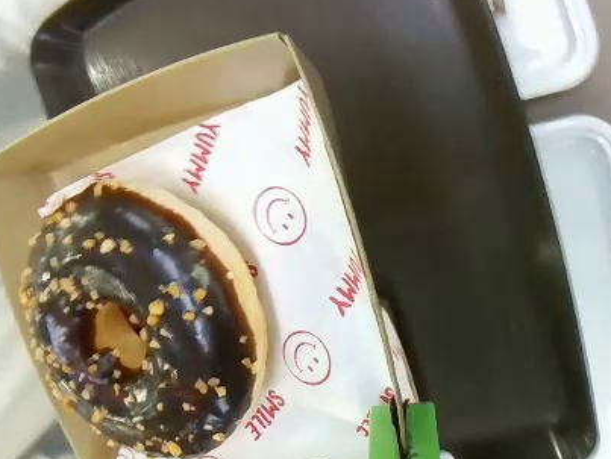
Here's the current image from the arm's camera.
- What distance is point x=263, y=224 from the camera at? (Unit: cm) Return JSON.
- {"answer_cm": 15.2}
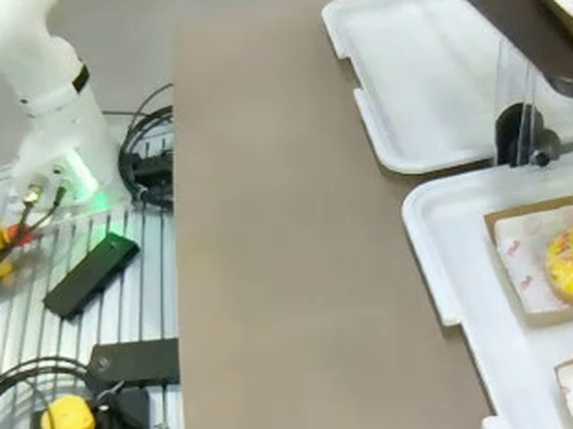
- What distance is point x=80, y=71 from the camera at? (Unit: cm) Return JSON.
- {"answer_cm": 98.1}
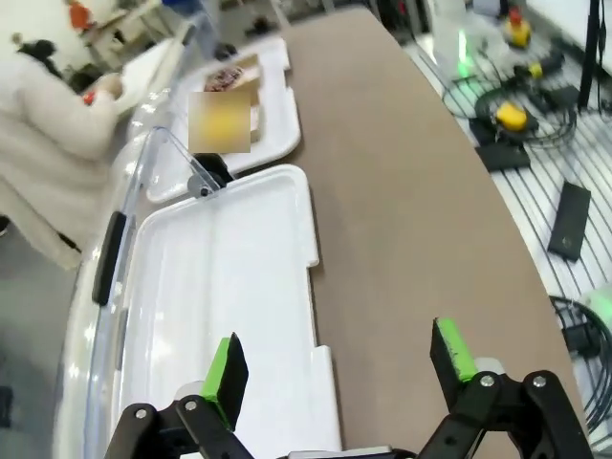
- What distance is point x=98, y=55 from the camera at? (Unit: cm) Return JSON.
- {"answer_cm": 367.9}
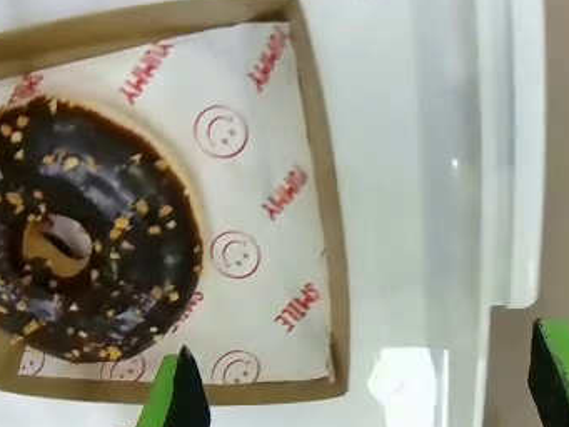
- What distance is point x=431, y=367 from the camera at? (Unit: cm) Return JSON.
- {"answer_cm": 22.4}
